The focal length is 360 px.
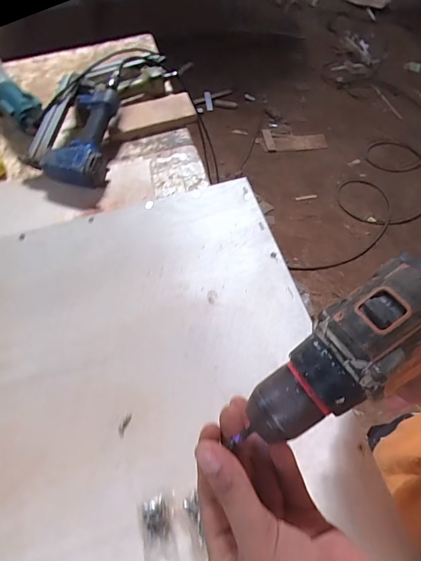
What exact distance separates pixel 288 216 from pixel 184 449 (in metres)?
1.389

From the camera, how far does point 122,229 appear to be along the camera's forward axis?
43.8cm

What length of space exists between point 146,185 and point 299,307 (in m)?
0.400

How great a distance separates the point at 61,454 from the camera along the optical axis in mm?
323

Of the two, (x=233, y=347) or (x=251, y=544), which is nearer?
(x=251, y=544)

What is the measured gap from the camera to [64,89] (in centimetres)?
68.6

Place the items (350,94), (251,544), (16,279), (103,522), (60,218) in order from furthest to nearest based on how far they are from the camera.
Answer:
1. (350,94)
2. (60,218)
3. (16,279)
4. (103,522)
5. (251,544)

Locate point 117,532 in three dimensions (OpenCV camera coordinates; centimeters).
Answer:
(-7.7, 20.8, 29.5)

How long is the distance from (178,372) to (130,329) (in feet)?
0.223

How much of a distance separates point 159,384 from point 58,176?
0.463m

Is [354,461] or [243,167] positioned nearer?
[354,461]

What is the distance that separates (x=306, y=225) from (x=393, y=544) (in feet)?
4.501

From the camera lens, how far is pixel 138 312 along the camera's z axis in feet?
1.250

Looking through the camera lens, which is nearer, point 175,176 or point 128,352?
point 128,352

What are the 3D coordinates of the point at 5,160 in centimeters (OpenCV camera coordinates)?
(-40.4, -23.7, 70.5)

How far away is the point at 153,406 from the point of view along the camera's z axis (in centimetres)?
33.5

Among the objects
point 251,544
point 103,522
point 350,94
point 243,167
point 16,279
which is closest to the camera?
point 251,544

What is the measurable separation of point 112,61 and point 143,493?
84.2cm

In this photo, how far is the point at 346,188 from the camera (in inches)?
66.77

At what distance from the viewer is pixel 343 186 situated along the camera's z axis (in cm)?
172.3

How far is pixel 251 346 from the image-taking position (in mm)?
367

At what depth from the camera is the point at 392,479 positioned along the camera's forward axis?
1.410 ft

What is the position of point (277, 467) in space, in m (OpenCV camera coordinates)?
(0.045, 0.125, 0.238)
